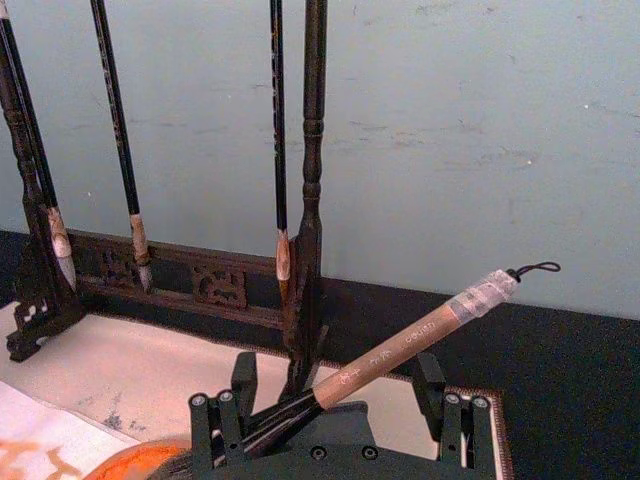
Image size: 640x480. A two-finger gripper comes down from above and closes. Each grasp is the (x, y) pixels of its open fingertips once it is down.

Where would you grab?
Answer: [[376, 341], [411, 389]]

